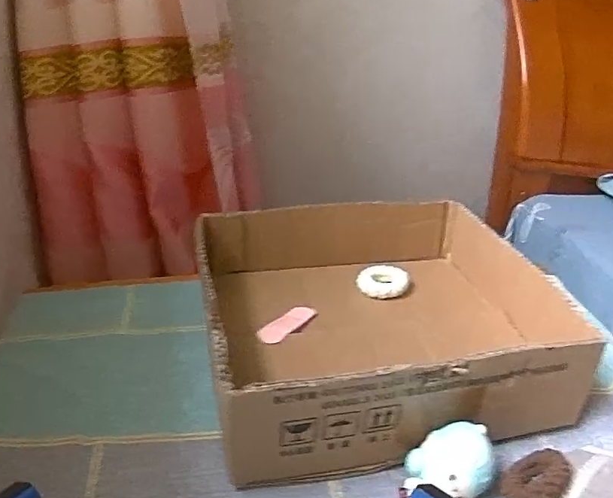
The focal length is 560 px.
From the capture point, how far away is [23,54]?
0.629 metres

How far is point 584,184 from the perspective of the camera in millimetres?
1172

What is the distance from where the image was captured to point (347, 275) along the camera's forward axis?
51.8cm

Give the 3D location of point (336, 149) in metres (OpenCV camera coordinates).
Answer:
(0.069, -0.220, 1.222)

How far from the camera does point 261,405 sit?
27.5 centimetres

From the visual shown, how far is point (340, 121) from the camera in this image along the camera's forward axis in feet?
3.934

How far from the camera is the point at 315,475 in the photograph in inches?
12.23

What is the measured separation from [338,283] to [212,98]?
0.388 metres

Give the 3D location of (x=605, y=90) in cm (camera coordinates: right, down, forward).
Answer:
(68.7, -38.7, 111.9)

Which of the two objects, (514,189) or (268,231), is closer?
(268,231)

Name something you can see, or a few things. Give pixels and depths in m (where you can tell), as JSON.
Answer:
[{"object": "gold band", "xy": [126, 77]}, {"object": "round brown fuzzy hair tie", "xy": [536, 473]}, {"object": "small pink flat strip", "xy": [288, 326], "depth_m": 0.427}, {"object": "small light-blue plush bear", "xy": [453, 458], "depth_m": 0.282}, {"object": "blue bed sheet", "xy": [593, 257], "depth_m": 0.911}, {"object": "beige soft pouch", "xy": [600, 487], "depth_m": 0.265}]

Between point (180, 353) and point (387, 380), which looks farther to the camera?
point (180, 353)

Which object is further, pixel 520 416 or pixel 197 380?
pixel 197 380

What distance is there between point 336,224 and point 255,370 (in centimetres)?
18.9

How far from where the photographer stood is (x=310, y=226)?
515 mm

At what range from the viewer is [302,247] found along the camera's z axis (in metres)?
0.520

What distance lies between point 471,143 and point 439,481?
3.702ft

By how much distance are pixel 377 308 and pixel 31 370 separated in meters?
0.286
